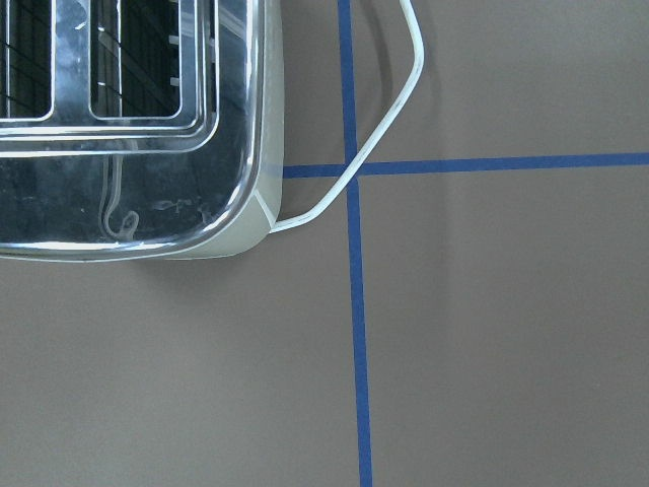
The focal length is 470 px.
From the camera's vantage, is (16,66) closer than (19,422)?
Yes

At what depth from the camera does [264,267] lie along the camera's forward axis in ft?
1.230

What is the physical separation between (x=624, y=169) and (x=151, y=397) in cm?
42.2

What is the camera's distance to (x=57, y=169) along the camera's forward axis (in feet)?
0.625

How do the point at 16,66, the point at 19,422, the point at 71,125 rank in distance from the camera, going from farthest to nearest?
the point at 19,422, the point at 16,66, the point at 71,125

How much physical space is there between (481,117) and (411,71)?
6.8 cm

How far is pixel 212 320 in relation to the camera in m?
0.373

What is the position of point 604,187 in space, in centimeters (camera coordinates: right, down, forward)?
(22.9, -4.8, 38.4)

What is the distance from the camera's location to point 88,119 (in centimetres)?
19.3

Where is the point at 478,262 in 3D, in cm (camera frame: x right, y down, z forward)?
(12.4, 1.4, 38.0)

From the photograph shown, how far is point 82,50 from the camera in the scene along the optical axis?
0.637 feet

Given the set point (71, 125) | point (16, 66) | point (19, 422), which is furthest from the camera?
point (19, 422)

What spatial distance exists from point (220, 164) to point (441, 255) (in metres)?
0.234

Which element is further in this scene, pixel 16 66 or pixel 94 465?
pixel 94 465

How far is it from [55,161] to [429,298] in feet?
0.919

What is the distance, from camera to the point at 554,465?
37.8 cm

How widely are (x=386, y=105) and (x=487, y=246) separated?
0.459 ft

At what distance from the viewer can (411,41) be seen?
0.382m

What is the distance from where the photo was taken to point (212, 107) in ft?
0.639

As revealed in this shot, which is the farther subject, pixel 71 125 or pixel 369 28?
pixel 369 28

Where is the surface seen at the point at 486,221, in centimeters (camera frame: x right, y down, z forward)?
(13.1, -1.9, 38.0)

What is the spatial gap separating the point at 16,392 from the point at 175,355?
0.127 meters

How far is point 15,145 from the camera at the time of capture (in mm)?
191
